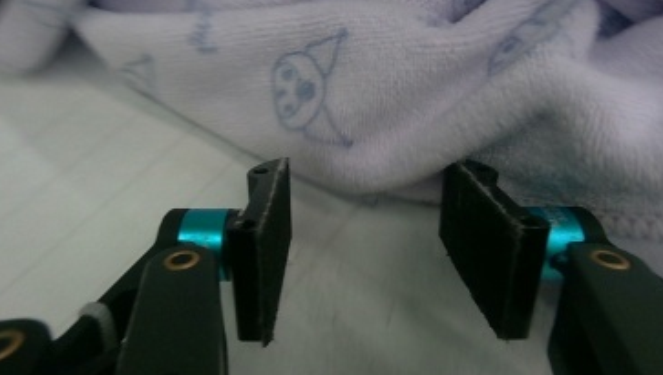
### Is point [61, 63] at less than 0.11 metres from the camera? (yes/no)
No

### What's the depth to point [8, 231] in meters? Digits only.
0.111

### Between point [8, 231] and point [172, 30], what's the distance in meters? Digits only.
0.075

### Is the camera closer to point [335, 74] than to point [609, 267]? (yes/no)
No

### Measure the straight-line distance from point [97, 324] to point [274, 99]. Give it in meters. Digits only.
0.074

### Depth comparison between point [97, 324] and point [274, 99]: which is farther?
point [274, 99]

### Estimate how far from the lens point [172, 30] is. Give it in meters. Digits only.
0.118

